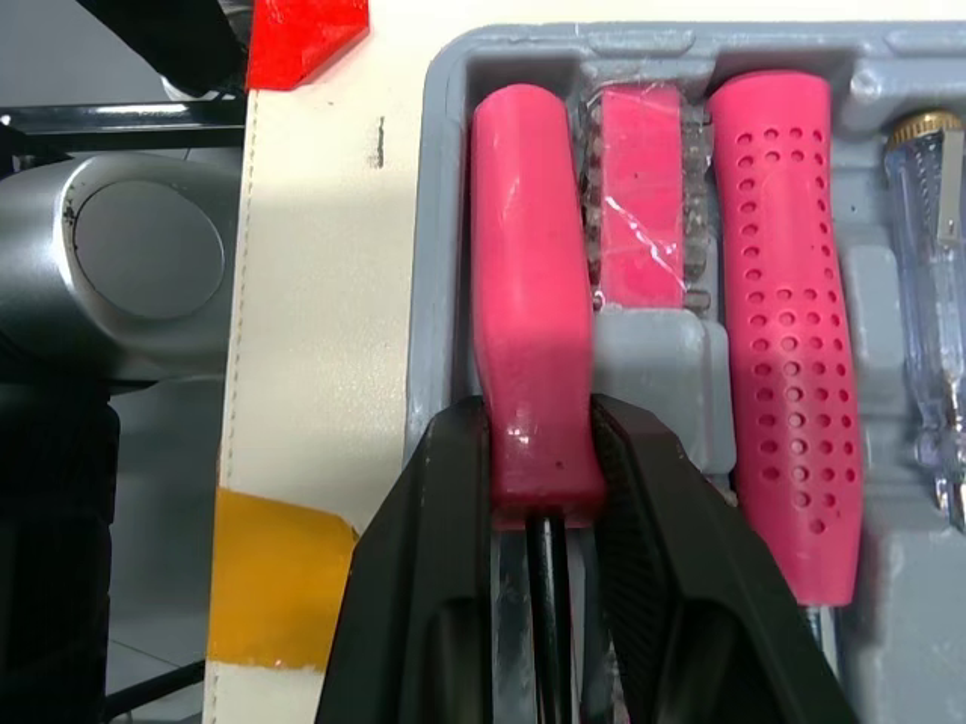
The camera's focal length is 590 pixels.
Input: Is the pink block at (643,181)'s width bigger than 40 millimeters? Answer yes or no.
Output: No
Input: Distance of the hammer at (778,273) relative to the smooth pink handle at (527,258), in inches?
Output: 2 inches
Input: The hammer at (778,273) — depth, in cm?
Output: I'd say 10 centimeters.
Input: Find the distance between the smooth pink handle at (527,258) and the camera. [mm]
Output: 100 millimeters.
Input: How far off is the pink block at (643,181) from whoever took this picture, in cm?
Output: Around 11 centimeters.
